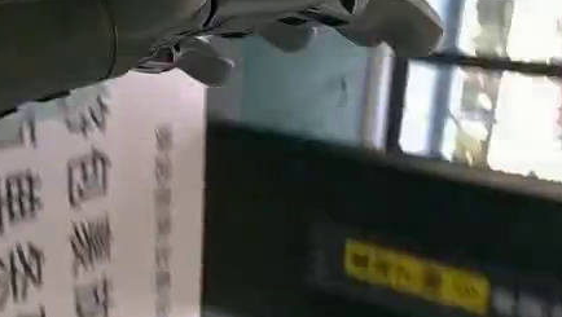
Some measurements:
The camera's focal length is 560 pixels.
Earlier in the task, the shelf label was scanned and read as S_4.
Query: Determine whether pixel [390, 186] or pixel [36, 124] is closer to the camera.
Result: Pixel [36, 124]
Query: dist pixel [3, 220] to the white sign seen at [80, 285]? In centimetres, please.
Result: 7.1 cm
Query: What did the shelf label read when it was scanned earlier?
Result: The shelf label read S_4.
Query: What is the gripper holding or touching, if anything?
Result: Nothing that can be seen
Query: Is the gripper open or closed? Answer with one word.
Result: Open
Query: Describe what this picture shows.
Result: A dark robotic hand reaches in along the top, with a pale panel of large dark characters on the left, a black surface with a yellow label on the right, and a bright window behind.
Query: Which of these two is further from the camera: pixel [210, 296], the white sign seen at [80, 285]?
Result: Pixel [210, 296]
